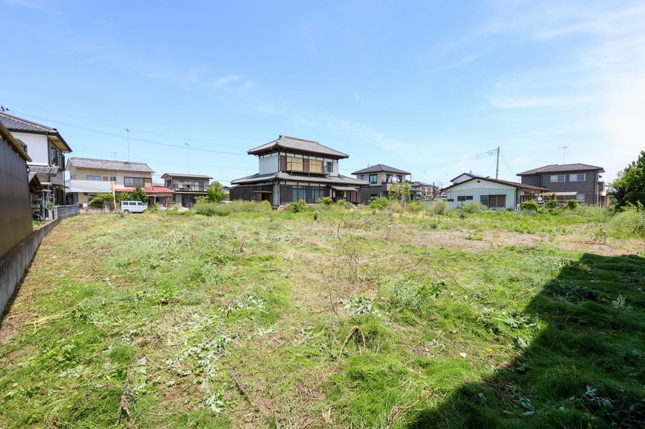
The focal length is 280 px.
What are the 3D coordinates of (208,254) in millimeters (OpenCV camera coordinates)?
(-2569, 910, 6352)

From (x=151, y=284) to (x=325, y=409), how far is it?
368 centimetres

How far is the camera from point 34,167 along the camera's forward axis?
16609mm

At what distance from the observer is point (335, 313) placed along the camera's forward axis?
369 cm

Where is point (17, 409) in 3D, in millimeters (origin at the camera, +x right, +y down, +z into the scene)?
(-2253, 1439, 2076)

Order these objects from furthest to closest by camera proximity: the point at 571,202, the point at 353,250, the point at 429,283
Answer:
1. the point at 571,202
2. the point at 353,250
3. the point at 429,283

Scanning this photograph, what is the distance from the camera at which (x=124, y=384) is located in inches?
90.5

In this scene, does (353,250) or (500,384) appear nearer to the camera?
(500,384)

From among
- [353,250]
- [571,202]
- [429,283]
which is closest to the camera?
[429,283]

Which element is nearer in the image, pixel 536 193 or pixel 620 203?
pixel 620 203

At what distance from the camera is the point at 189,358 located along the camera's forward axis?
8.99 ft

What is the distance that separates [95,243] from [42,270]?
101 inches

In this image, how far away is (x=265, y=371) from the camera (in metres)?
2.57

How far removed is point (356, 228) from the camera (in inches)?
488

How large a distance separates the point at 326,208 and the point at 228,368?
18.5m

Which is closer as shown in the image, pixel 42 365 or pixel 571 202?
pixel 42 365

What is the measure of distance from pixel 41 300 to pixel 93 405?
2915 mm

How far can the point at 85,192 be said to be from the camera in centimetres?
3019

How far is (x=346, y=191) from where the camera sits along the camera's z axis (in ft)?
90.1

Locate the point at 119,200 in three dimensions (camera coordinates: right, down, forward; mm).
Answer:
(-20461, -1399, 28391)

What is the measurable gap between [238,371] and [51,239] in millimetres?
10149

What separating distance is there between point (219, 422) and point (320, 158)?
26220mm

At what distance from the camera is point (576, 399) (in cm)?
211
